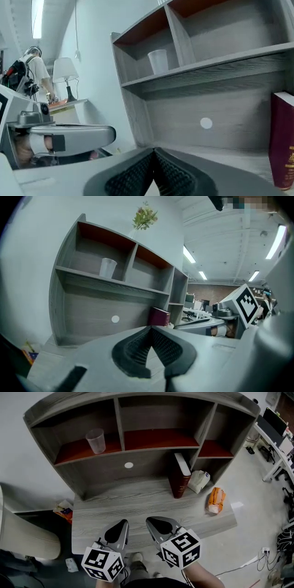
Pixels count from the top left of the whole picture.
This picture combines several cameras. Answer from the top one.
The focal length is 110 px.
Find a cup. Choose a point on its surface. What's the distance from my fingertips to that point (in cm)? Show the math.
Where the fingertips would meet: at (148, 148), depth ≈ 10.7 cm
Cup: at (157, 60), depth ≈ 36.3 cm
Ahead = object depth - fingertip depth = 36.3 - 10.7 = 25.6 cm
Right of the fingertips ≈ 1.2 cm
Down from the fingertips ≈ -17.4 cm
Total distance = sqrt(ahead^2 + right^2 + down^2) = sqrt(25.6^2 + 1.2^2 + (-17.4)^2) = 31.0 cm
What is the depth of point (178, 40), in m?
0.297
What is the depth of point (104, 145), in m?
0.107
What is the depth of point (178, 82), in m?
0.448
